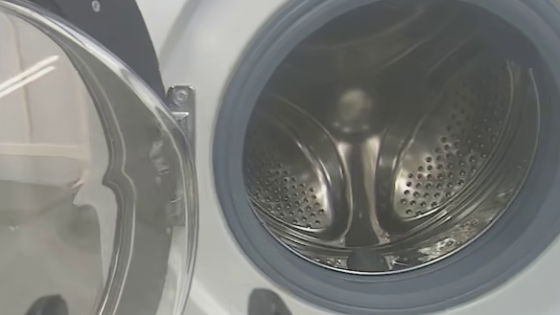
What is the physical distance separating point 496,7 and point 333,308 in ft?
1.030

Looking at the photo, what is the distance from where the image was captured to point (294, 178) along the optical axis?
84.1cm

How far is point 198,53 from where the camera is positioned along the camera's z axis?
18.24 inches

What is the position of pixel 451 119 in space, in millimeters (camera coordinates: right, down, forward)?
(256, -52, 819)

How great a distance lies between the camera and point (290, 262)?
1.703 feet

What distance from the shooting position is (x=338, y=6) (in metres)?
0.452

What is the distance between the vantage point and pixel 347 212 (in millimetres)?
861

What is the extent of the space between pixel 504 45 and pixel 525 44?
16 millimetres

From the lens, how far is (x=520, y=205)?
19.85 inches

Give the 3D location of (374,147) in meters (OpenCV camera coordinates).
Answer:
(0.149, -0.010, 0.834)

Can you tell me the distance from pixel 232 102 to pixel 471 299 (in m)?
0.319

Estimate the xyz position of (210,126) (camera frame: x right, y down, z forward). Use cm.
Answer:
(-6.9, -3.0, 48.0)

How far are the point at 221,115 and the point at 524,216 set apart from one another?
0.305 meters

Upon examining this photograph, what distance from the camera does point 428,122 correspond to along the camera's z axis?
32.34 inches

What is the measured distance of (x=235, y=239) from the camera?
1.676 ft

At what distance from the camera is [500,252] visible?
506 mm
